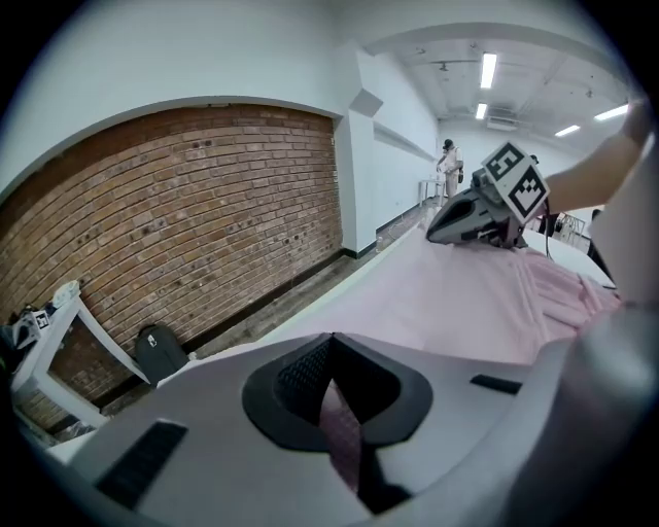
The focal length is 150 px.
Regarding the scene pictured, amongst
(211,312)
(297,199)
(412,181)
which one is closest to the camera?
(211,312)

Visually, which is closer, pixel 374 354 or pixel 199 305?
pixel 374 354

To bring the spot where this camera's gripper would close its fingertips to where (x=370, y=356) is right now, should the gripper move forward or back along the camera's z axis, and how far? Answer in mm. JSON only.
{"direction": "back", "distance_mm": 38}

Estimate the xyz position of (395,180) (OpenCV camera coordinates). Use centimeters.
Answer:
(112.9, -133.5, 237.6)

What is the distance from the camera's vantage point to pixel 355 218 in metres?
1.485

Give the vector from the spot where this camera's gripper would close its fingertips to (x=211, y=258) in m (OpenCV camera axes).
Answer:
(-0.724, -0.052, 0.704)

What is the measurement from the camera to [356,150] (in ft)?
3.990

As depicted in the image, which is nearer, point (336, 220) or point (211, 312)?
point (211, 312)

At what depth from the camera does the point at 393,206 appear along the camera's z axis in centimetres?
255.6

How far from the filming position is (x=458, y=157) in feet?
8.675

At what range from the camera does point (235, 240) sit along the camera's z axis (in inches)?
35.43

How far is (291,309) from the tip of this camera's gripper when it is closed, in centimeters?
113.0

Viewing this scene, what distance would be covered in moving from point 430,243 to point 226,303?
1181mm

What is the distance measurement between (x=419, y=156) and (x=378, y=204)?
95.14 inches

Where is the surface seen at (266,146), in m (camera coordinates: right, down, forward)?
(-0.417, -0.738, 0.852)

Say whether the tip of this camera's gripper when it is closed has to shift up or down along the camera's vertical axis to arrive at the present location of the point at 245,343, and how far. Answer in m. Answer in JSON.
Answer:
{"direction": "down", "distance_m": 0.510}

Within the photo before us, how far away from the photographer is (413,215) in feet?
9.991

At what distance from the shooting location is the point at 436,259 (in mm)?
194

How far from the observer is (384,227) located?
246.4 cm

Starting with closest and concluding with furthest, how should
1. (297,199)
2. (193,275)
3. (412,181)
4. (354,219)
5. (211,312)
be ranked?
(193,275)
(211,312)
(297,199)
(354,219)
(412,181)

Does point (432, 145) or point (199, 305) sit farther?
point (432, 145)

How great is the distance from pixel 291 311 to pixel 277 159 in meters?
1.109

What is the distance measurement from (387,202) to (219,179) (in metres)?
2.278

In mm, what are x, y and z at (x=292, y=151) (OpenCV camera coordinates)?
(-271, -791, 1002)

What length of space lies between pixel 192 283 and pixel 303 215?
3.056 feet

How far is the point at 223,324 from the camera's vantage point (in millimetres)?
944

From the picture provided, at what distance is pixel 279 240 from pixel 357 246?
2.739ft
